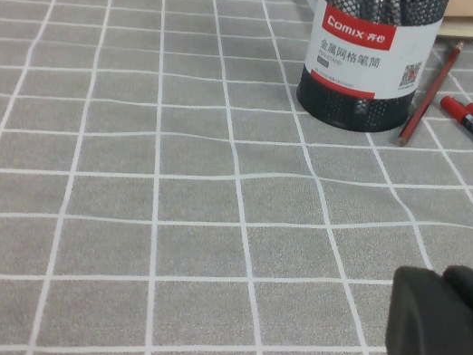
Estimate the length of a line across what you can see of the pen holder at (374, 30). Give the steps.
Real size ≈ 7.4 cm
Opposite edges: (312, 28), (428, 54)
Size in pixels = √((428 − 312)² + (54 − 28)²) = 119 px
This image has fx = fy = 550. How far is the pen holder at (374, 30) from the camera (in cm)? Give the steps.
Distance = focal length × real size / size in pixels = 550 × 7.4 / 119 = 34.2 cm
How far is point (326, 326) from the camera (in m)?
0.247
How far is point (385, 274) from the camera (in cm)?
27.2
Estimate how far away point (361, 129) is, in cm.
37.2
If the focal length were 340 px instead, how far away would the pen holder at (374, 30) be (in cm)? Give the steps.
Distance = focal length × real size / size in pixels = 340 × 7.4 / 119 = 21.1 cm
